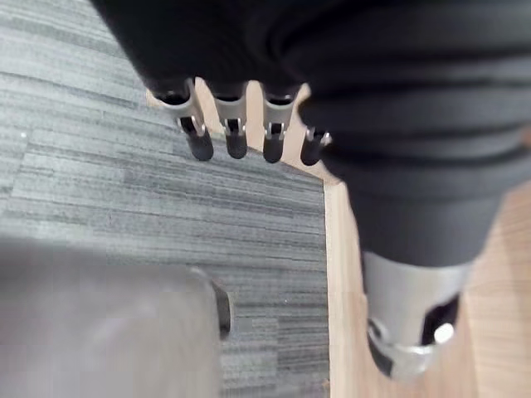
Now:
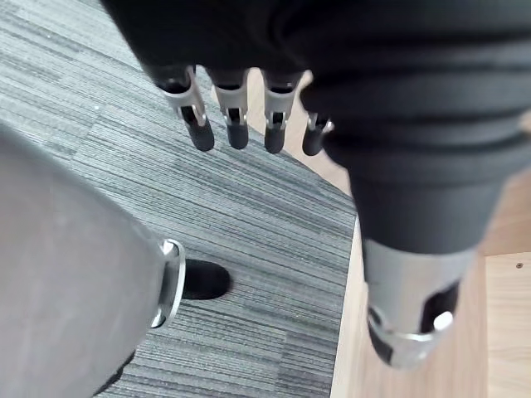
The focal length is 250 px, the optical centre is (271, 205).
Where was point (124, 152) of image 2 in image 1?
[66, 177]
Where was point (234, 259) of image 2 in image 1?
[212, 262]
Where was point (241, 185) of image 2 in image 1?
[202, 185]
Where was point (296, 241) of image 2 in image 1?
[271, 230]
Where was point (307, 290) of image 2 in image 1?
[290, 274]
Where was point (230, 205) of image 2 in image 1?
[196, 209]
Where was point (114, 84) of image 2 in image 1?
[37, 105]
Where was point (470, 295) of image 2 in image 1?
hidden
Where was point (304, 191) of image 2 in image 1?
[269, 178]
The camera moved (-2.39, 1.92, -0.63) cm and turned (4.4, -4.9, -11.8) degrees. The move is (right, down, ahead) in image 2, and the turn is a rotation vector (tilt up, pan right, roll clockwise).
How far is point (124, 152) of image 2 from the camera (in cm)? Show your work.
Same point in image 1: (66, 177)
Lens distortion: small
Without the rotation = (66, 177) rotated by (-4.4, 4.9, 11.8) degrees = (109, 161)
Disparity in x = 109 - 124 = -15 px
Pixels from centre = 109 - 271 = -162 px
Depth = (focal length * move right - pixels from centre * move ahead) / disparity = (250 * (-2.39) - (-162) * (-0.63)) / (-15) = (-597.5 - 102.06) / (-15) = -699.56 / (-15) = 46.6 cm
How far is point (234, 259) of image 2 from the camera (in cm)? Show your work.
Same point in image 1: (212, 262)
Lens distortion: small
Without the rotation = (212, 262) rotated by (-4.4, 4.9, 11.8) degrees = (221, 270)
Disparity in x = 221 - 234 = -13 px
Pixels from centre = 221 - 271 = -50 px
Depth = (focal length * move right - pixels from centre * move ahead) / disparity = (250 * (-2.39) - (-50) * (-0.63)) / (-13) = (-597.5 - 31.5) / (-13) = -629 / (-13) = 48.4 cm
